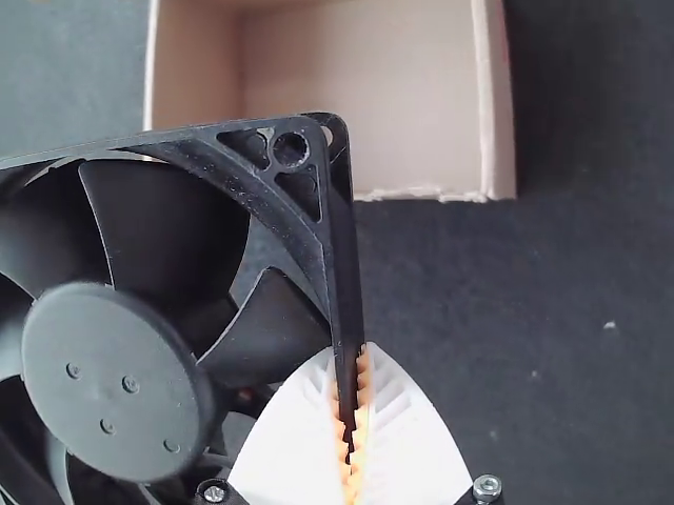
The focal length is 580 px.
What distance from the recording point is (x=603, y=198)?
282 millimetres

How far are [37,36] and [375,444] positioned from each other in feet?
1.718

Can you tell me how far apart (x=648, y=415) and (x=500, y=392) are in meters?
0.094

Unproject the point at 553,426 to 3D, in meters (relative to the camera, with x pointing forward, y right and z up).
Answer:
(0.304, 0.120, -0.093)

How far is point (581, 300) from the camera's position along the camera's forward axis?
0.292 metres

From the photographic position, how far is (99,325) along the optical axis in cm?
13.0

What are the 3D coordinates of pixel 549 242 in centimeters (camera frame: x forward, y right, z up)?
(29.7, 11.0, 1.2)

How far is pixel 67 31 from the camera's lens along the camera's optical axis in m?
0.426

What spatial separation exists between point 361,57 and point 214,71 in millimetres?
90

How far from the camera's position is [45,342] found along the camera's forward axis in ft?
0.441

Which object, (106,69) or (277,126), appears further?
(106,69)

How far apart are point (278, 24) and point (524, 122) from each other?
16.8 centimetres

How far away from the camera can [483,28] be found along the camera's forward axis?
0.212 metres

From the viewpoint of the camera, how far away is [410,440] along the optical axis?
0.112 meters

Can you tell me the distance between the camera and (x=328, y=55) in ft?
1.095

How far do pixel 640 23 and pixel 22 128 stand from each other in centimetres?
51.6

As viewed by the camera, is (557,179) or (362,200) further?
(362,200)

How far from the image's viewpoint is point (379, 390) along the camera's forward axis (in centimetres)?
12.7

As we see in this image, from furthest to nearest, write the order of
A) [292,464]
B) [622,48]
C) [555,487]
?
[555,487] → [622,48] → [292,464]

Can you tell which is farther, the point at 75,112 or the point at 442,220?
the point at 75,112

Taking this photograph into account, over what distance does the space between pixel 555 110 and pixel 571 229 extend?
66mm

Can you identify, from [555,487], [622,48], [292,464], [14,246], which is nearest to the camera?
[292,464]

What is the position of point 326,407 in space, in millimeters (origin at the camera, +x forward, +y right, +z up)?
(120, -4, -30)
